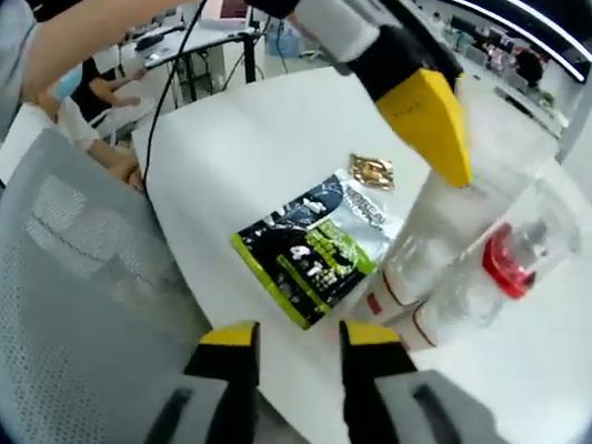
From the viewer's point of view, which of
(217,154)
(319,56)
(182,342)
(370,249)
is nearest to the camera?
(182,342)

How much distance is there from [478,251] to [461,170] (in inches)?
2.06

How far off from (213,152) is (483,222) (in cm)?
32.5

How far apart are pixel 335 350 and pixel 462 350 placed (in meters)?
0.13

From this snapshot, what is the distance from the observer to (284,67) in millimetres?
2470

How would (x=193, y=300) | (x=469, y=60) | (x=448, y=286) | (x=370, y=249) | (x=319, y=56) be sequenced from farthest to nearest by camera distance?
(x=319, y=56) → (x=469, y=60) → (x=370, y=249) → (x=193, y=300) → (x=448, y=286)

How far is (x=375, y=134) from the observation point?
35.6cm

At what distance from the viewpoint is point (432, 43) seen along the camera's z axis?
0.08 meters

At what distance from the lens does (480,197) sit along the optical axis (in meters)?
0.09

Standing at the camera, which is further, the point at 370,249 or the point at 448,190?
the point at 370,249

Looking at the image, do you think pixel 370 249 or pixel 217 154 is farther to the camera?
pixel 217 154

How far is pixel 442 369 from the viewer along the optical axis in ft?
0.50

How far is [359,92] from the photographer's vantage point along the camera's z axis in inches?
18.34

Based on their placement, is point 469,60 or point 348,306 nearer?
point 348,306

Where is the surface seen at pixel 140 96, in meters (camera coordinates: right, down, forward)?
(-0.995, -0.792, 1.078)

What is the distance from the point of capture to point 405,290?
0.11m

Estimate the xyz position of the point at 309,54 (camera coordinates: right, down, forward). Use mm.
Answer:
(176, -2405, 2736)

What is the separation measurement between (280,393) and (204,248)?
0.15 m

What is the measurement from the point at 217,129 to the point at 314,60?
10.636 feet

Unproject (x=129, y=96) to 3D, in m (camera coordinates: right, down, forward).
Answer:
(-1.056, -0.784, 1.029)

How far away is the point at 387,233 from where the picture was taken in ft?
0.78

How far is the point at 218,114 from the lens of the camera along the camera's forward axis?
0.38 metres

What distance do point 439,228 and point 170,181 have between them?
30.4 centimetres
